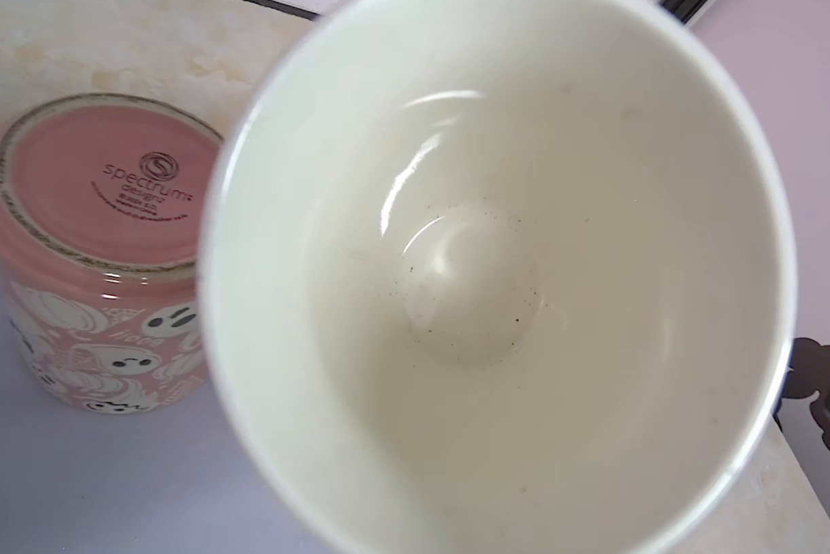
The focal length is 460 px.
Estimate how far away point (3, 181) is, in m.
0.137
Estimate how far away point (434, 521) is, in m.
0.075
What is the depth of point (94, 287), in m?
0.142
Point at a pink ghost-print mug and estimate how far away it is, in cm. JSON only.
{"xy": [88, 178], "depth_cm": 15.1}
